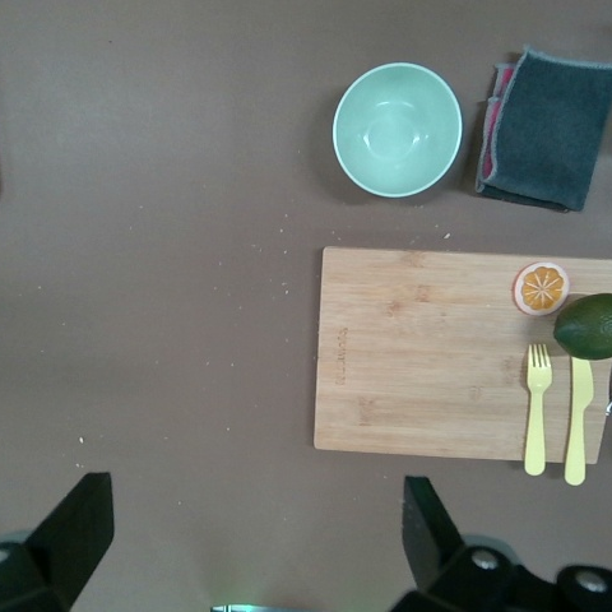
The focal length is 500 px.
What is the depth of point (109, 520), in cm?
14.8
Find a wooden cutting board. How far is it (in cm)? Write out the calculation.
Position in the image: (434, 362)
Endpoints: (469, 458), (478, 253)
Span in pixels = sqrt((478 - 469)^2 + (458 - 253)^2) = 205 px
Actual span ≈ 23.8 cm
Distance = focal length * actual span / span in pixels = 500 * 23.8 / 205 = 58.0 cm
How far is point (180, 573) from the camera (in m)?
0.652
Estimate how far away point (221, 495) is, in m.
0.620
